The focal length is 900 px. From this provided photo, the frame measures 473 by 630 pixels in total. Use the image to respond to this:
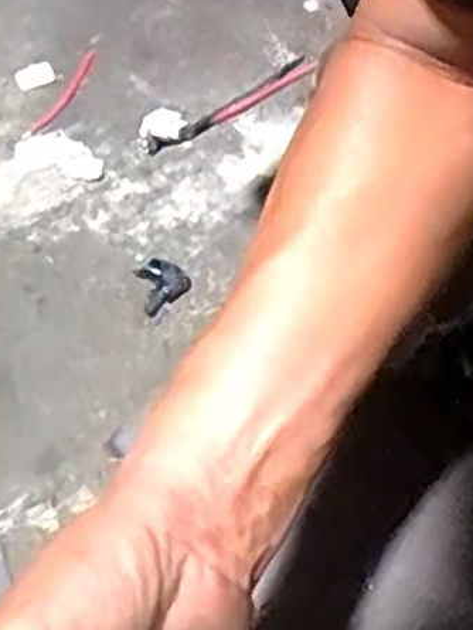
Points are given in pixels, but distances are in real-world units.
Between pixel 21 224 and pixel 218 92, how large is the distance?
7.47 inches

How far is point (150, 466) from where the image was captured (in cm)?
28.7

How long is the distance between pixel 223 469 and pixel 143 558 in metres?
0.039

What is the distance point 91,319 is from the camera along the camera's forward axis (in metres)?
0.631

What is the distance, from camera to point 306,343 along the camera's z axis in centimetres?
30.8

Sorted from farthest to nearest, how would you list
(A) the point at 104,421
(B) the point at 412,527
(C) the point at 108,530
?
1. (A) the point at 104,421
2. (B) the point at 412,527
3. (C) the point at 108,530

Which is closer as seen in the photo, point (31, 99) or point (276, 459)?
point (276, 459)

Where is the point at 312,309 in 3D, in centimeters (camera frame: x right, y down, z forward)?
(2.6, -0.2, 31.0)

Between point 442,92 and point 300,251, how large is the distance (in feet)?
0.271

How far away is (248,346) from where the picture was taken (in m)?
0.307

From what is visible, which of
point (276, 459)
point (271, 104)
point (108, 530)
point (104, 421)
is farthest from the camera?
point (271, 104)

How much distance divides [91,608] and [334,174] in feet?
0.548

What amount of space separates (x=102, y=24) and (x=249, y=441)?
23.24 inches

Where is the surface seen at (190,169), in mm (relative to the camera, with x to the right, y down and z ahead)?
(-34, -111, 692)

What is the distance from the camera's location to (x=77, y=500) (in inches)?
22.26

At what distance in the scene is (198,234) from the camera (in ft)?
2.146

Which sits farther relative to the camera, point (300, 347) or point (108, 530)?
point (300, 347)

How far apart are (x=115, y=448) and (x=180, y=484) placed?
316 millimetres

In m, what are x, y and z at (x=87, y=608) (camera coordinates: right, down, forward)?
(-0.041, 0.082, 0.255)

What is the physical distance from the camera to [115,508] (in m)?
0.279

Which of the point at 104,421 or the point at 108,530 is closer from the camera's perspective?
the point at 108,530

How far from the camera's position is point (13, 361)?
0.620 metres

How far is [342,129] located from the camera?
33.0 centimetres
